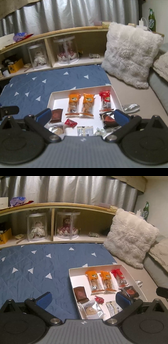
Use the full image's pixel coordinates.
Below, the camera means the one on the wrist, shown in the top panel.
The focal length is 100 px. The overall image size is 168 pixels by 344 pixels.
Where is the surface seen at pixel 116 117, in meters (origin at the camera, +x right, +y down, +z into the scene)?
(0.042, 0.042, 0.114)

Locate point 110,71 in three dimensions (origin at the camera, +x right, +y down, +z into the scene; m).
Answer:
(0.178, -0.083, 0.625)

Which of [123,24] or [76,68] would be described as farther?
[123,24]

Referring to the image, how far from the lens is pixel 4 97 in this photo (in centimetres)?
52.0

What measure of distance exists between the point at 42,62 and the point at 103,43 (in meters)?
0.621

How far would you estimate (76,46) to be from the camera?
31.46 inches

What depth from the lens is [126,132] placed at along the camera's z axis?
0.061 m

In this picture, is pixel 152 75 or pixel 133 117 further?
pixel 152 75

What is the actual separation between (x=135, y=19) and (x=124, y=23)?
171 millimetres

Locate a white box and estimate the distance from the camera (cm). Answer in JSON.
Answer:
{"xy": [51, 97], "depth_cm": 48.3}

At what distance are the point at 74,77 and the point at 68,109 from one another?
0.268 m

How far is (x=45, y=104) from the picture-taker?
0.486 meters

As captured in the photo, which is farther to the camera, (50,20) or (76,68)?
(50,20)

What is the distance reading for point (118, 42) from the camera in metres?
0.520

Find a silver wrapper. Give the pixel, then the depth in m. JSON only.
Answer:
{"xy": [130, 107], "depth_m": 0.427}

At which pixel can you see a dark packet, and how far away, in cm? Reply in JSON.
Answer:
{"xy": [107, 118], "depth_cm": 35.5}

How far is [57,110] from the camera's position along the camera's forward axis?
44.3cm

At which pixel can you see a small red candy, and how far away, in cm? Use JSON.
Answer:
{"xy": [70, 122], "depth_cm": 37.1}

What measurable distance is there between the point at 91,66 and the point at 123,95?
338 millimetres

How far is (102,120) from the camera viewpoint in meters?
0.359

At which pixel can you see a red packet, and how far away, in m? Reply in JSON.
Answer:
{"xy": [104, 100], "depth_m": 0.433}

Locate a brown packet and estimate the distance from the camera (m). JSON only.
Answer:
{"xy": [56, 114], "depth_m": 0.417}

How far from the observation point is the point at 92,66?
28.43 inches
